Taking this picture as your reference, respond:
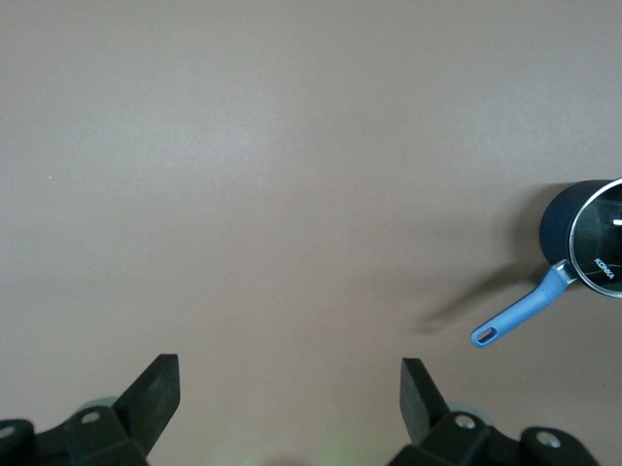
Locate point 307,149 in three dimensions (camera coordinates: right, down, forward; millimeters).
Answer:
(-10, -137, 592)

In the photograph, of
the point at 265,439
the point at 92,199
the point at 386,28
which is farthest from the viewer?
the point at 265,439

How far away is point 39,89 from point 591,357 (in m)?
1.004

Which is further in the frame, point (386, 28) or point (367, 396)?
point (367, 396)

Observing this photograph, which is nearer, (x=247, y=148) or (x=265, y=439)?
(x=247, y=148)

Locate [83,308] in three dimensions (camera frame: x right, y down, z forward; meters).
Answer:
(-0.401, 0.123, 0.648)

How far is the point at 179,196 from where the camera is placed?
611 mm

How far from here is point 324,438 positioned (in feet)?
2.203

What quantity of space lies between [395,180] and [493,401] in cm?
42.1

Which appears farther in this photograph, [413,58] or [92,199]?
[92,199]

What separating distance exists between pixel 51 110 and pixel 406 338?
68.7 cm

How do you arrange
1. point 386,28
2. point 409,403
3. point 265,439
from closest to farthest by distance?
point 409,403, point 386,28, point 265,439

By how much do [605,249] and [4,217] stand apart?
0.973 meters

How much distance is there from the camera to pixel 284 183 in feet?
1.974

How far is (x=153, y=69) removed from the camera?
58.1 cm

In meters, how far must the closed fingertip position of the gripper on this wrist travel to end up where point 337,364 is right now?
0.511

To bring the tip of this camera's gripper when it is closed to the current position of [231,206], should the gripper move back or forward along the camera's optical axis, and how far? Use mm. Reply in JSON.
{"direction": "forward", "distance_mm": 446}

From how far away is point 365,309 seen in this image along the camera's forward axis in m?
0.630

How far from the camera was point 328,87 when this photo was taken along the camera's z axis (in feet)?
1.891

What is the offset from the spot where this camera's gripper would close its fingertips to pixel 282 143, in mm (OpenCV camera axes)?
(-39, -210, 428)

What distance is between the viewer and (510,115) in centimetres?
57.3

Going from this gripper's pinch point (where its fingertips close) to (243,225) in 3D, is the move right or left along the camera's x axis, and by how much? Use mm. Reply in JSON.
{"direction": "left", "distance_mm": 105}

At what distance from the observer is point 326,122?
0.585 m

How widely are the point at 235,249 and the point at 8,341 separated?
44.7cm

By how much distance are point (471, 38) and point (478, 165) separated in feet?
0.620

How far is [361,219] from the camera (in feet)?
1.990

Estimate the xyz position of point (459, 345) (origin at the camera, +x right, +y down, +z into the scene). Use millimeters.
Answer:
(246, 183, 635)
